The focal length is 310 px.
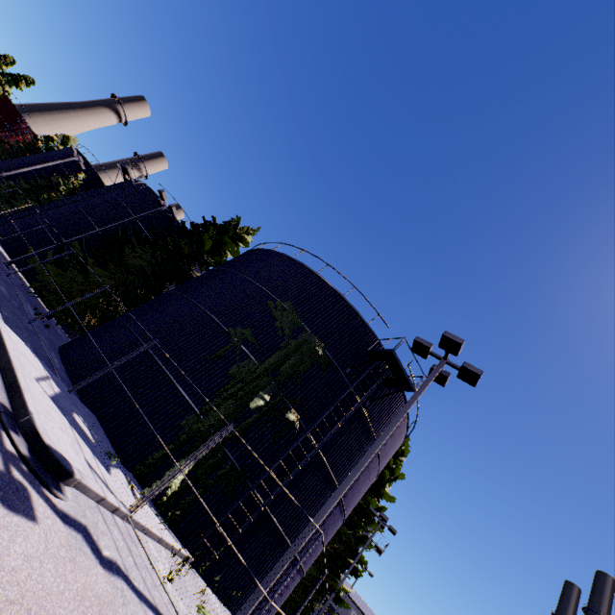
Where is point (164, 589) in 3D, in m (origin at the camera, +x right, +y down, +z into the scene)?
(-2.95, 5.83, 6.35)

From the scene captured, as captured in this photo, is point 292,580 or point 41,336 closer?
point 41,336

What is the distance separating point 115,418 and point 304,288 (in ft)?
33.4

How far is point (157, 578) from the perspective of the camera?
6.67 meters

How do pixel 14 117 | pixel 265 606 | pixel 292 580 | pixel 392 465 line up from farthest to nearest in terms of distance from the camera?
pixel 14 117 > pixel 392 465 > pixel 292 580 > pixel 265 606

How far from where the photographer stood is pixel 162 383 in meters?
12.5

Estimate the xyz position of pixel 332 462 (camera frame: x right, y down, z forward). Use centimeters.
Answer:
(114, 722, 1430)

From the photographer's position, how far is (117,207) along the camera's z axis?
90.1 ft

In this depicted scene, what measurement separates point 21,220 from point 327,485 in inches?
1199

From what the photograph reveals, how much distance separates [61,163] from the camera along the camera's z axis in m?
39.6

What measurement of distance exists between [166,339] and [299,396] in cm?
656

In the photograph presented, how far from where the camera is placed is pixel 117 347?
13820 millimetres

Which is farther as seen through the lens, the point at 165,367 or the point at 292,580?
the point at 292,580

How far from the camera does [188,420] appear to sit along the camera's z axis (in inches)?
473

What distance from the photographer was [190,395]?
1248 cm

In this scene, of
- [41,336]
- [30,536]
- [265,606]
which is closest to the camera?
[30,536]

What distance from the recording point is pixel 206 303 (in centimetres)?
1584

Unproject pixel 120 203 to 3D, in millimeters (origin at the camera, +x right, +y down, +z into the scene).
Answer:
(-16895, -9425, 27797)

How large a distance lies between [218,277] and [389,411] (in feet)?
40.3

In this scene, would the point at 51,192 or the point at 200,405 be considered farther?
the point at 51,192

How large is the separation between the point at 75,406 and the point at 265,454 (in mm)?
6936

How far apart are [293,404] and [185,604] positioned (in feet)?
23.9

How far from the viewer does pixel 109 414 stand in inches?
455
